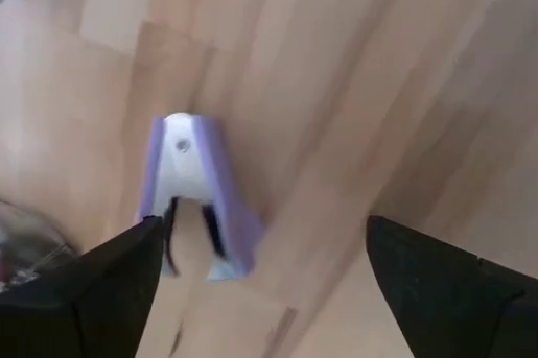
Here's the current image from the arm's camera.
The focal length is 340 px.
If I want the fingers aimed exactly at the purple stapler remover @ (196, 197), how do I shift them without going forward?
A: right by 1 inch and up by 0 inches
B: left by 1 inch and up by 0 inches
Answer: B
